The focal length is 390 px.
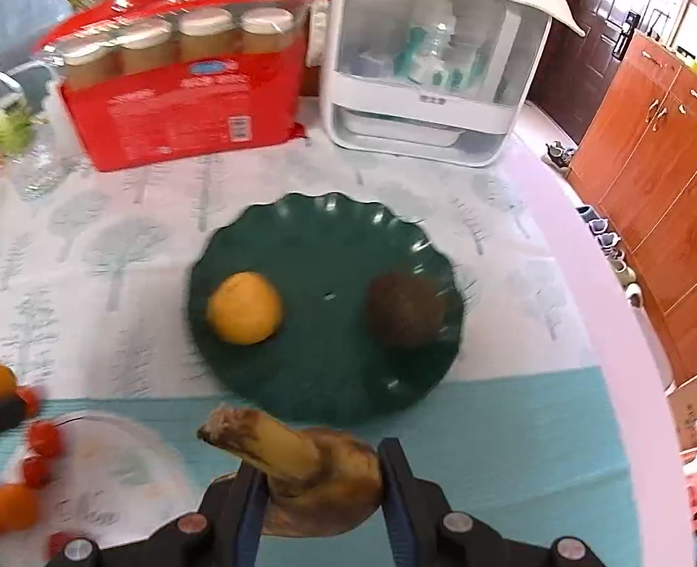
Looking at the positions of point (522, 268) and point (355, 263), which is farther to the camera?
point (522, 268)

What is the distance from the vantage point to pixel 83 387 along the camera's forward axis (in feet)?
0.871

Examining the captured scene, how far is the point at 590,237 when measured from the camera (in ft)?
1.580

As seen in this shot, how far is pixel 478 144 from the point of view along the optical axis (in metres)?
0.496

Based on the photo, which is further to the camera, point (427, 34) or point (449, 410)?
point (427, 34)

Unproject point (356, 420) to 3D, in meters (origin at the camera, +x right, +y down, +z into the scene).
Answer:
(0.006, 0.095, 0.257)

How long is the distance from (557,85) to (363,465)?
3.306 m

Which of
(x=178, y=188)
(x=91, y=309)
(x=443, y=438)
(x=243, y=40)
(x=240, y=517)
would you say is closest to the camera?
(x=240, y=517)

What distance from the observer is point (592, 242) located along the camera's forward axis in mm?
473

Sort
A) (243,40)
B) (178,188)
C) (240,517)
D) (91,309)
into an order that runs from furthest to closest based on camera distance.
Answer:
(178,188), (243,40), (91,309), (240,517)

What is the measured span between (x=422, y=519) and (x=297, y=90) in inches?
19.16

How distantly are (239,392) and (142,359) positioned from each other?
10.2cm

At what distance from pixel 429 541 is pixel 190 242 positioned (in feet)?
1.209

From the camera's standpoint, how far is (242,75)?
1.253 ft

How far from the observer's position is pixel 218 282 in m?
0.324

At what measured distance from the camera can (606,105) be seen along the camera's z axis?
157.7 cm

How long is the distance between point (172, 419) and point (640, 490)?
1.477ft

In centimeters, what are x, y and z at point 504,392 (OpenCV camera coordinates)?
(14.1, 9.3, 31.6)

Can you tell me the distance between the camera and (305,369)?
11.66 inches

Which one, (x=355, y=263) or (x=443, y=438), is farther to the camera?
(x=355, y=263)

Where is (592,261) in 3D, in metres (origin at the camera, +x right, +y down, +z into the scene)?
(0.327, -0.042, 0.447)

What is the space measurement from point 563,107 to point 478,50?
9.045 ft

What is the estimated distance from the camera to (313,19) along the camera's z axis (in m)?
0.399
